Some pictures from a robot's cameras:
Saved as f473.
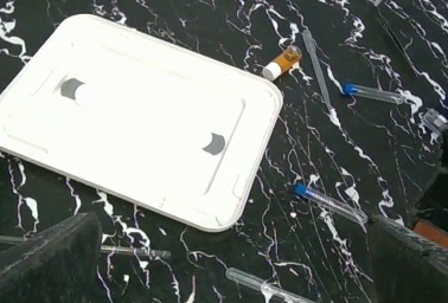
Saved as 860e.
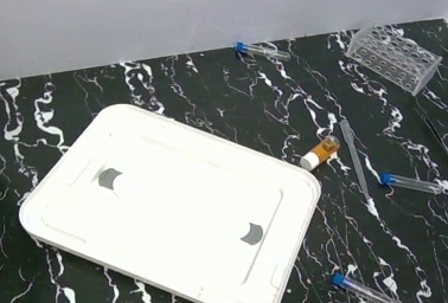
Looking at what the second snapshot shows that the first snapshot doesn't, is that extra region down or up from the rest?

up

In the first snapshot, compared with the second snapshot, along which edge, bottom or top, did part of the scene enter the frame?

bottom

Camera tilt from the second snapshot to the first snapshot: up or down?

down

